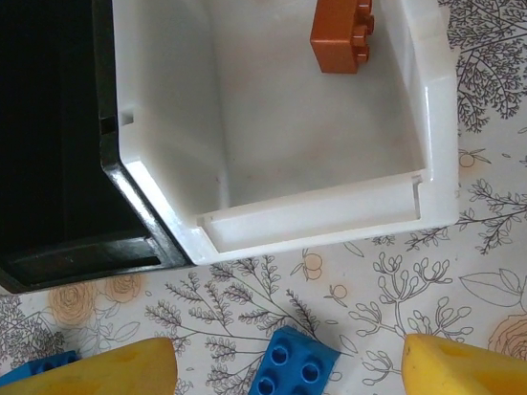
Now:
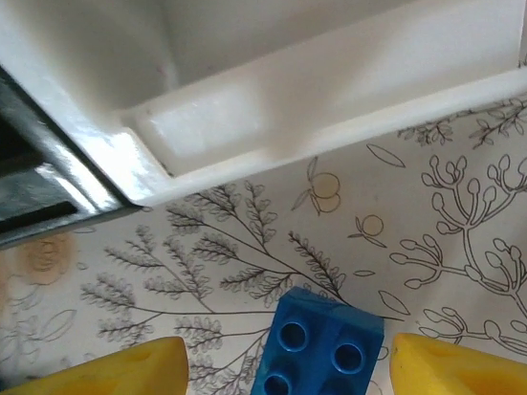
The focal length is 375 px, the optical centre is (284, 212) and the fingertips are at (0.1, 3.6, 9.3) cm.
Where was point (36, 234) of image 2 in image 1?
[129, 272]
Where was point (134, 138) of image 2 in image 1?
[202, 231]
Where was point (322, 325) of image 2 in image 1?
[298, 351]
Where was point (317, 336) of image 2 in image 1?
[293, 358]
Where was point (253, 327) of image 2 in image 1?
[257, 349]
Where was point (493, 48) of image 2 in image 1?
[399, 209]
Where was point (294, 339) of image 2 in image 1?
[279, 357]
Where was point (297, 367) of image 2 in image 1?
[279, 376]
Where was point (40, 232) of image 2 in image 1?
[132, 272]
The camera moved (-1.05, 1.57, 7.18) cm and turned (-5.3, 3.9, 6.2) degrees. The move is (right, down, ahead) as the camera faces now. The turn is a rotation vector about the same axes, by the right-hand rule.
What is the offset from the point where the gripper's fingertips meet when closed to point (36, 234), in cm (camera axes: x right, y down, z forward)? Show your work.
Match in image 1: (129, 272)
Lens distortion: small
Corrected for the turn = (129, 272) rotated by (5.3, -3.9, -6.2) degrees = (106, 256)
Parallax in x = 106 − 36 = 70 px
Pixels from centre = 106 − 284 = -178 px
Depth = (focal length × move right − pixels from centre × move ahead) / parallax = (375 × (-1.05) − (-178) × 7.18) / 70 = (-393.75 − (-1278.04)) / 70 = 884.29 / 70 = 12.6 cm
Right of the camera = (x − centre x) × depth / focal length = (36 − 284) × 12.6 / 375 = -8.3 cm
Down from the camera = (y − centre y) × depth / focal length = (234 − 212) × 12.6 / 375 = 0.7 cm
From the fingertips = (right, down, depth) − fingertips = (-8.3, 0.7, 12.6) − (0.1, 3.6, 9.3) = (-8.4, -2.9, 3.3) cm
Is that point where the fingertips would close? no
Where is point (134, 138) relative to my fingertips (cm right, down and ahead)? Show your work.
Match in image 1: (202, 231)
Lens distortion: small
Corrected for the turn = (202, 231) rotated by (5.3, -3.9, -6.2) degrees = (176, 207)
Parallax in y = 207 − 138 = 69 px
Pixels from centre = 207 − 212 = -5 px
Depth = (focal length × move down − pixels from centre × move ahead) / parallax = (375 × 1.57 − (-5) × 7.18) / 69 = (588.75 − (-35.9)) / 69 = 624.65 / 69 = 9.1 cm
Right of the camera = (x − centre x) × depth / focal length = (134 − 284) × 9.1 / 375 = -3.6 cm
Down from the camera = (y − centre y) × depth / focal length = (138 − 212) × 9.1 / 375 = -1.8 cm
From the fingertips = (right, down, depth) − fingertips = (-3.6, -1.8, 9.1) − (0.1, 3.6, 9.3) = (-3.7, -5.4, -0.2) cm
Is that point where the fingertips would close? no
